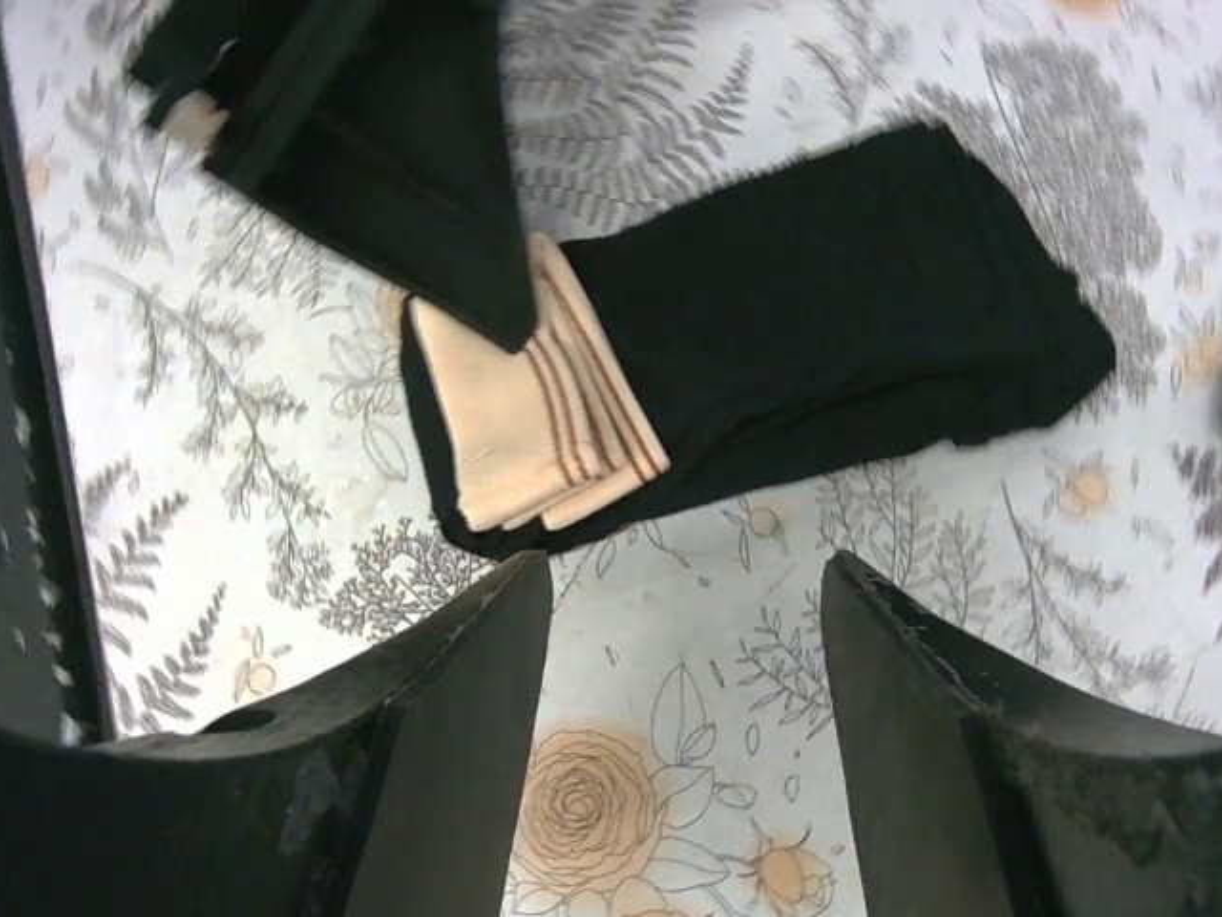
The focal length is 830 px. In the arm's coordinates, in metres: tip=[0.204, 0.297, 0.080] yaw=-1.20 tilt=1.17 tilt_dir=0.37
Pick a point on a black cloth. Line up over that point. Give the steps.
Black cloth: pixel (848, 323)
Going straight down, the gripper lands at: (681, 617)
Error right in the image ≈ 0.046 m
Error up in the image ≈ 0.076 m
Image right, in the arm's axes = (cos(yaw), sin(yaw)) = (cos(-1.20), sin(-1.20)) = (0.362, -0.932)
Image up, in the arm's axes = (-sin(yaw), cos(yaw)) = (0.932, 0.362)
Move = error right * image right + error up * image up = 0.046 * (0.362, -0.932) + 0.076 * (0.932, 0.362) = (0.087, -0.015) m
Target = tip + move = (0.204, 0.297) + (0.087, -0.015) = (0.291, 0.282) m
Distance to move = sqrt(0.087^2 + (-0.015)^2) = 0.088 m
Lined up to begin with (within 0.02 m)? 0.088 >= 0.02, so no
